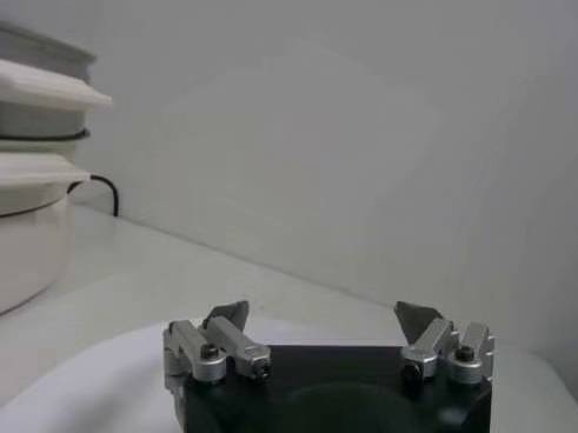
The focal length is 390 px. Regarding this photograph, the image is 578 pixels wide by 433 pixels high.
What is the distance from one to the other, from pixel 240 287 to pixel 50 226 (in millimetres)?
219

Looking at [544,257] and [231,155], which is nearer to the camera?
[544,257]

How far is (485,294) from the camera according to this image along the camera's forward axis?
1.593 feet

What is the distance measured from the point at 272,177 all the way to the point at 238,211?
73 mm

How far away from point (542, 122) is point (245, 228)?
0.402m

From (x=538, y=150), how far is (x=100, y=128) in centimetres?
61.3

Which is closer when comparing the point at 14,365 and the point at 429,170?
the point at 14,365

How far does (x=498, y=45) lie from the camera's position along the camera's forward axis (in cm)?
43.1

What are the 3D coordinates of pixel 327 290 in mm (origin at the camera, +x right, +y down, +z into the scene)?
(54, 102, 536)

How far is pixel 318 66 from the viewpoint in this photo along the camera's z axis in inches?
19.53

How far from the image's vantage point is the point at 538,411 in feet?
1.190

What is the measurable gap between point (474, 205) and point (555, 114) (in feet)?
0.438

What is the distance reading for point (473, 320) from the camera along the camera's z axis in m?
0.496

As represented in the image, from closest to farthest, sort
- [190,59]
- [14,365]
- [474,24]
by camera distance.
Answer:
1. [14,365]
2. [474,24]
3. [190,59]

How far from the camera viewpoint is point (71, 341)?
31.5 cm

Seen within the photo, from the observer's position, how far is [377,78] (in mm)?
477

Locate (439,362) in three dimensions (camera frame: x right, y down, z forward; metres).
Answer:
(0.063, 0.061, 0.158)

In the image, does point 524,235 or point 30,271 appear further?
point 524,235

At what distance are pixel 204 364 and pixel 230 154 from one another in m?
0.440

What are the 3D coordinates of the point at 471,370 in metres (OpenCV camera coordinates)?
(0.069, 0.058, 0.142)

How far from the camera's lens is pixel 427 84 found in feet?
1.512

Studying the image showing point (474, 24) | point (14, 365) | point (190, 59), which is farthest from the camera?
point (190, 59)

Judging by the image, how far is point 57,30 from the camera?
0.595 meters
